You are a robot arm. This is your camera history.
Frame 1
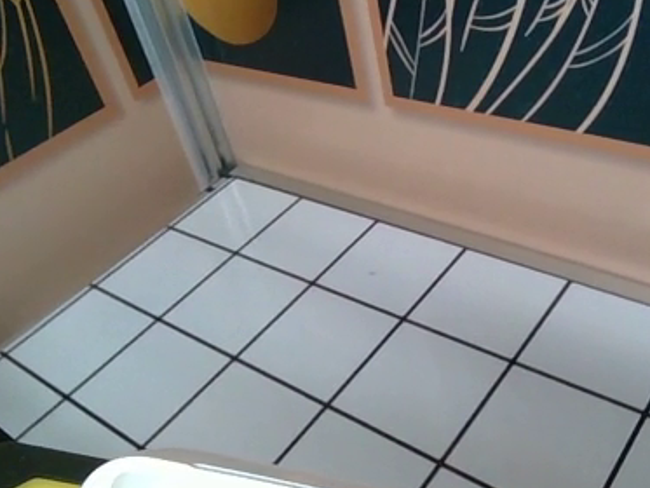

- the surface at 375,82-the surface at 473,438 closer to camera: the surface at 473,438
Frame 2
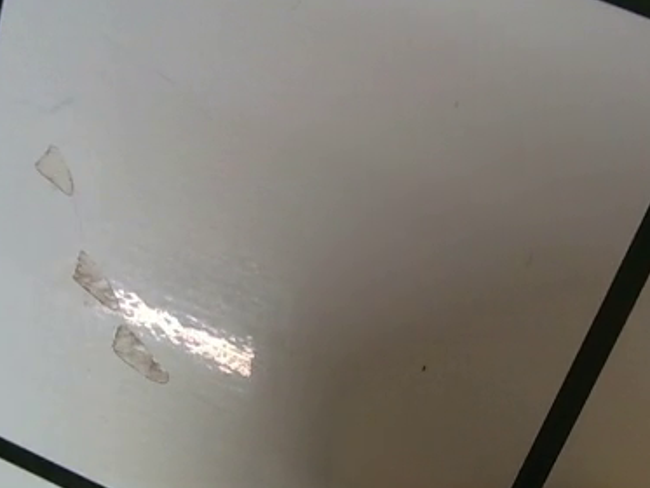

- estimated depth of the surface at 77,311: 4.4 inches
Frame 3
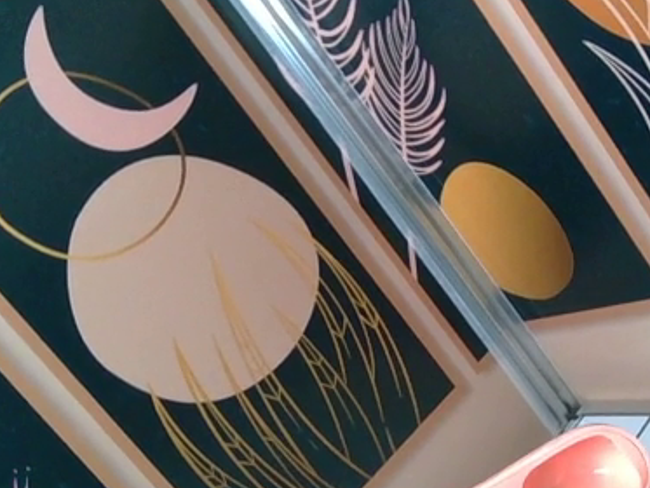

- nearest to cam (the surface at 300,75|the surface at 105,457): the surface at 105,457
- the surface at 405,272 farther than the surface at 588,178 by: 7.5 inches
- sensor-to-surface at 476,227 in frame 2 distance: 3.6 inches
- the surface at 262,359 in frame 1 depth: 21.9 inches
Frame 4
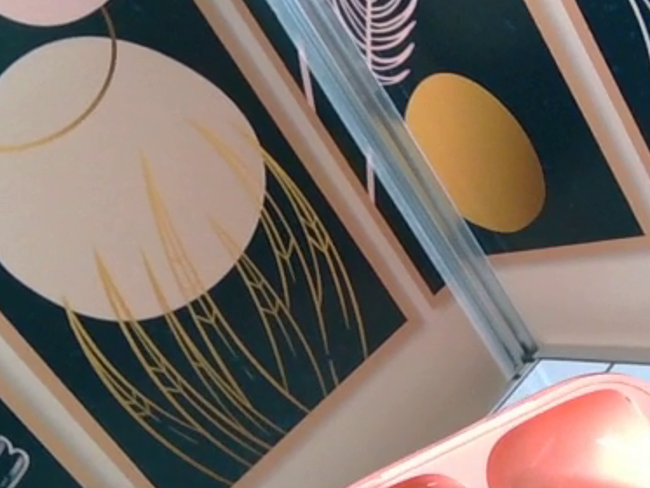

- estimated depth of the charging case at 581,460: 3.8 inches
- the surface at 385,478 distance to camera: 4.1 inches
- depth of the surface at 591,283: 26.1 inches
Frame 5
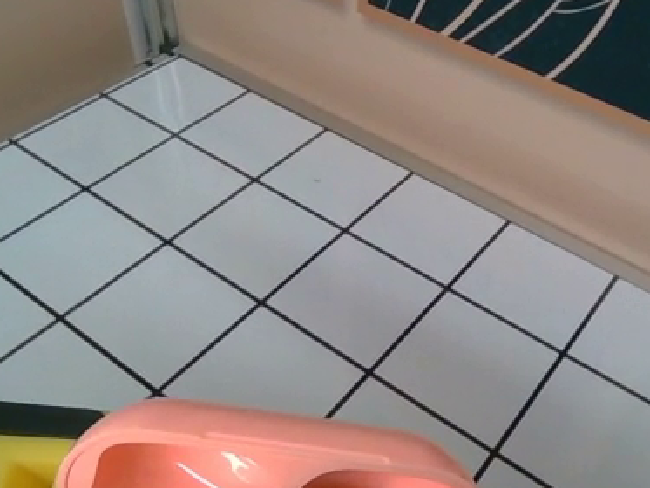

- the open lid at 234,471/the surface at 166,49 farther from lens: the surface at 166,49
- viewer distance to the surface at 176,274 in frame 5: 21.0 inches
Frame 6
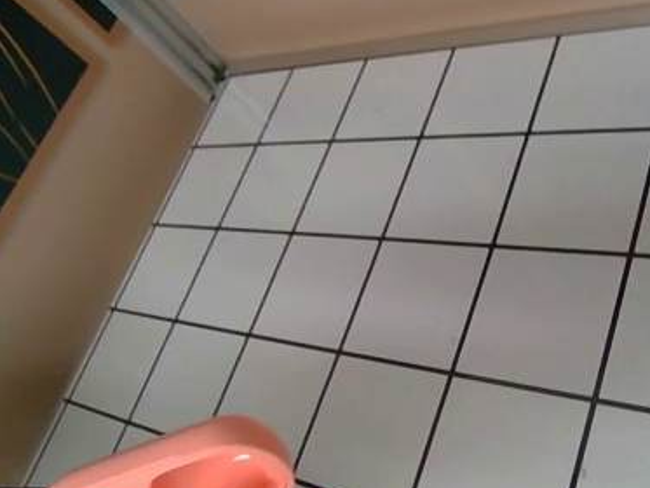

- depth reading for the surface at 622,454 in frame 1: 16.4 inches
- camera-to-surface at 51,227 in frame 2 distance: 4.4 inches
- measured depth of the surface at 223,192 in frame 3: 29.3 inches
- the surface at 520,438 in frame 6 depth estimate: 16.1 inches
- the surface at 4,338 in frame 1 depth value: 25.7 inches
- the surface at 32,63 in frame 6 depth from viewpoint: 29.2 inches
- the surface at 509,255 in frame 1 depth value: 23.2 inches
